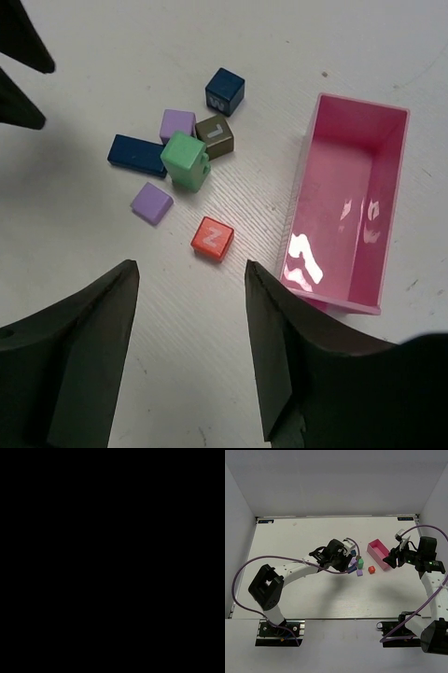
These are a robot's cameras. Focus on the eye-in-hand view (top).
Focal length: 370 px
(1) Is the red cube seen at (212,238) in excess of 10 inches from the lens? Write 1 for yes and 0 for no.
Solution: 1
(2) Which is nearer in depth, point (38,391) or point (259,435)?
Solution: Point (38,391), it seems.
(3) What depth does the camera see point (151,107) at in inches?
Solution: Estimated at 15 inches.
